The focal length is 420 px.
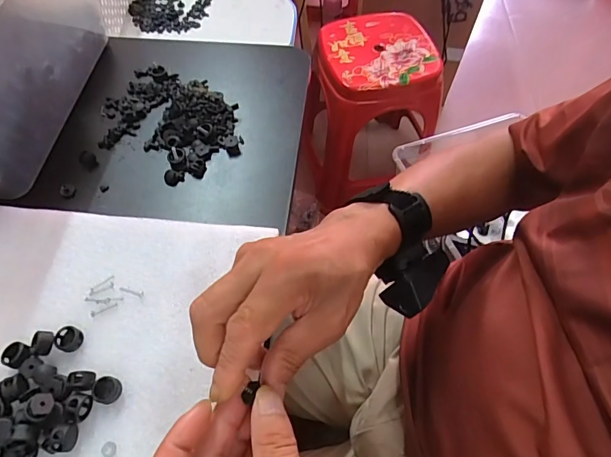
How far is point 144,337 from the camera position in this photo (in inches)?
11.99

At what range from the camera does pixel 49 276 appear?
0.329 metres

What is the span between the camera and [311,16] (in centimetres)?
170.2

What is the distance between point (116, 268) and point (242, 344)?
16.3cm

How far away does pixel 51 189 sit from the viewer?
380mm

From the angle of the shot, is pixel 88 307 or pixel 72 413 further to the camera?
pixel 88 307

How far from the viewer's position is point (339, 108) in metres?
0.983

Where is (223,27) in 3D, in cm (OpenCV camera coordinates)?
(-14.1, -34.5, 70.4)

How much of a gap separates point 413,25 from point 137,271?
3.414ft

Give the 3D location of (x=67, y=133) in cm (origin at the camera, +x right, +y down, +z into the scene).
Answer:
(-24.2, -9.7, 41.9)

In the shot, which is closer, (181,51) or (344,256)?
(344,256)

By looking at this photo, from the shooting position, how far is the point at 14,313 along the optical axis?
31.3 cm

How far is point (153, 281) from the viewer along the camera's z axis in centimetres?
32.4

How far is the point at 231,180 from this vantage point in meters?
0.389

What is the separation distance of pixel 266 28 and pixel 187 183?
46.3 cm

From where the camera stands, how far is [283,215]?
36.3 centimetres

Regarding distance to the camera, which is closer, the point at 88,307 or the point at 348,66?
the point at 88,307

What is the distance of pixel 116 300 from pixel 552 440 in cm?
30.7

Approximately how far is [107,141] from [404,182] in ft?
0.959

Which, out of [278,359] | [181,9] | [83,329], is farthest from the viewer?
[181,9]

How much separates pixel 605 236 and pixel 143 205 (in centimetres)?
34.9

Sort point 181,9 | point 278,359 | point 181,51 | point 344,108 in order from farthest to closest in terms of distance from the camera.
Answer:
1. point 344,108
2. point 181,9
3. point 181,51
4. point 278,359

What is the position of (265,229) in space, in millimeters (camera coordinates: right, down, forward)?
(-33, 1, 344)
